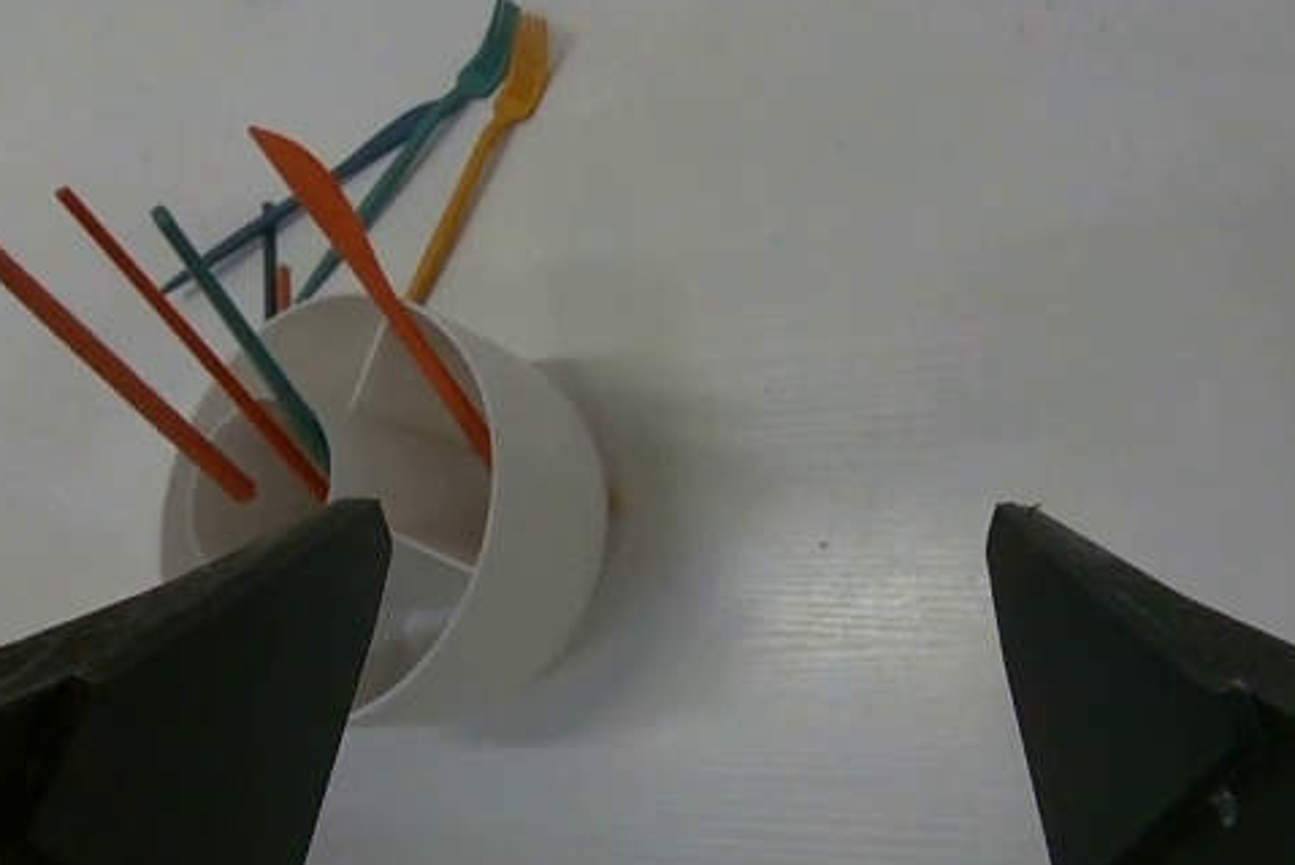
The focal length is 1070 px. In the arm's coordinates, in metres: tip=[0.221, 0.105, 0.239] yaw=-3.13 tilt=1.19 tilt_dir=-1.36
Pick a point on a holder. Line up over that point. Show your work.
Holder: pixel (543, 524)
Going straight down, the gripper lands at: (1008, 626)
Offset right in the picture ~ -0.131 m
Offset up in the picture ~ 0.031 m
Picture right, in the arm's axes = (cos(yaw), sin(yaw)) = (cos(-3.13), sin(-3.13)) = (-1.000, -0.012)
Picture up, in the arm's axes = (-sin(yaw), cos(yaw)) = (0.012, -1.000)
Move = offset right * picture right + offset up * picture up = -0.131 * (-1.000, -0.012) + 0.031 * (0.012, -1.000) = (0.131, -0.029) m
Goal = tip + move = (0.221, 0.105) + (0.131, -0.029) = (0.352, 0.076) m
Distance to move = sqrt(0.131**2 + (-0.029)**2) = 0.134 m
Lined up already (within 0.02 m)? 0.134 >= 0.02, so no
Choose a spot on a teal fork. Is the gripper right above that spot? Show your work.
Teal fork: pixel (415, 131)
Going straight down, the gripper lands at: (1008, 626)
Offset right in the picture ~ -0.257 m
Offset up in the picture ~ 0.232 m
Picture right, in the arm's axes = (cos(yaw), sin(yaw)) = (cos(-3.13), sin(-3.13)) = (-1.000, -0.012)
Picture up, in the arm's axes = (-sin(yaw), cos(yaw)) = (0.012, -1.000)
Move = offset right * picture right + offset up * picture up = -0.257 * (-1.000, -0.012) + 0.232 * (0.012, -1.000) = (0.260, -0.229) m
Goal = tip + move = (0.221, 0.105) + (0.260, -0.229) = (0.481, -0.124) m
Distance to move = sqrt(0.260**2 + (-0.229)**2) = 0.346 m
Lined up (within 0.02 m)? 0.346 >= 0.02, so no
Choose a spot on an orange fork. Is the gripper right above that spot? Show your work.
Orange fork: pixel (486, 145)
Going straight down, the gripper lands at: (1008, 626)
Offset right in the picture ~ -0.217 m
Offset up in the picture ~ 0.217 m
Picture right, in the arm's axes = (cos(yaw), sin(yaw)) = (cos(-3.13), sin(-3.13)) = (-1.000, -0.012)
Picture up, in the arm's axes = (-sin(yaw), cos(yaw)) = (0.012, -1.000)
Move = offset right * picture right + offset up * picture up = -0.217 * (-1.000, -0.012) + 0.217 * (0.012, -1.000) = (0.220, -0.214) m
Goal = tip + move = (0.221, 0.105) + (0.220, -0.214) = (0.441, -0.109) m
Distance to move = sqrt(0.220**2 + (-0.214)**2) = 0.307 m
Lined up (within 0.02 m)? 0.307 >= 0.02, so no
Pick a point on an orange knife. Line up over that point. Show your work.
Orange knife: pixel (377, 294)
Going straight down, the gripper lands at: (1008, 626)
Offset right in the picture ~ -0.182 m
Offset up in the picture ~ 0.107 m
Picture right, in the arm's axes = (cos(yaw), sin(yaw)) = (cos(-3.13), sin(-3.13)) = (-1.000, -0.012)
Picture up, in the arm's axes = (-sin(yaw), cos(yaw)) = (0.012, -1.000)
Move = offset right * picture right + offset up * picture up = -0.182 * (-1.000, -0.012) + 0.107 * (0.012, -1.000) = (0.183, -0.105) m
Goal = tip + move = (0.221, 0.105) + (0.183, -0.105) = (0.404, 0.000) m
Distance to move = sqrt(0.183**2 + (-0.105)**2) = 0.211 m
Lined up already (within 0.02 m)? 0.211 >= 0.02, so no
